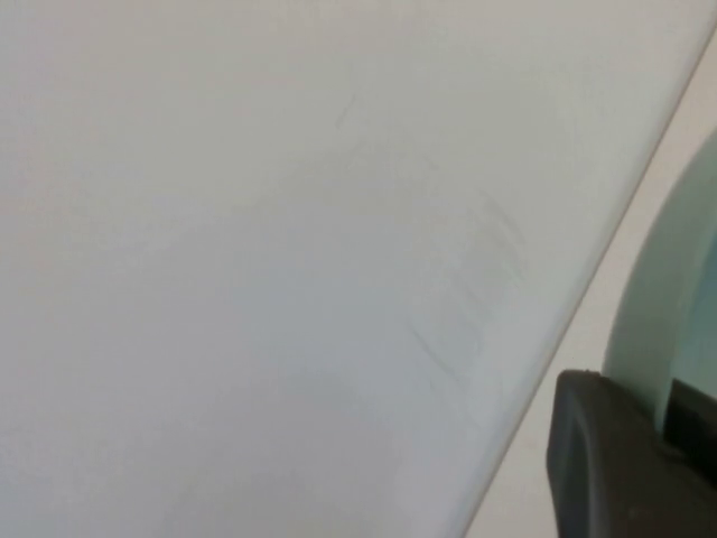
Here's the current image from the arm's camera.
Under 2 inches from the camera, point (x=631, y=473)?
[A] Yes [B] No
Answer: [B]
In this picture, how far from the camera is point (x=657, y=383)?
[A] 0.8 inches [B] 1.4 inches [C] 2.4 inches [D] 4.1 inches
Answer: [D]
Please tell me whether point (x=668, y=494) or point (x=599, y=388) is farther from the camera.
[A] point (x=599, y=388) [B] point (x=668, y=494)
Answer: [A]
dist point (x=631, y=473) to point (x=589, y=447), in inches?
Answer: 0.3 inches.
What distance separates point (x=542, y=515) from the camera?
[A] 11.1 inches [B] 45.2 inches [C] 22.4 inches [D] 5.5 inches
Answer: [C]
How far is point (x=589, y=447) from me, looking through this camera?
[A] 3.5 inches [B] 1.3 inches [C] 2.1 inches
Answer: [A]
